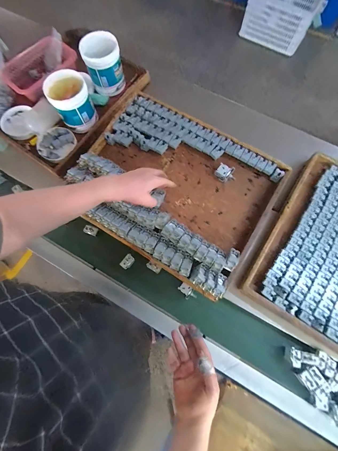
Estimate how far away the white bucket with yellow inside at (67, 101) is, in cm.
66.1
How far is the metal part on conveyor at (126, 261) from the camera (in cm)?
61.1
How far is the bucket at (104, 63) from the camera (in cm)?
69.4
